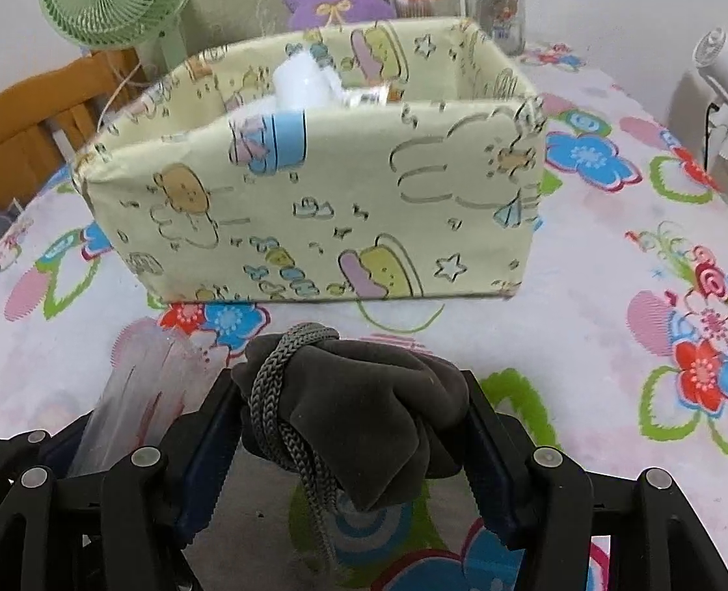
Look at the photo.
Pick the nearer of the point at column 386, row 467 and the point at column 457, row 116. the point at column 386, row 467
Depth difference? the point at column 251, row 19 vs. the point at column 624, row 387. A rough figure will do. 36 centimeters
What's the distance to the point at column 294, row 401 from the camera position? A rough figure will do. 9 centimeters
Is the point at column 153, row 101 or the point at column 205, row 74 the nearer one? the point at column 153, row 101
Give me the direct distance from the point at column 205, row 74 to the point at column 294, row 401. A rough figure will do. 24 centimeters
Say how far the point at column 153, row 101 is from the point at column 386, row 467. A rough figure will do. 22 centimeters
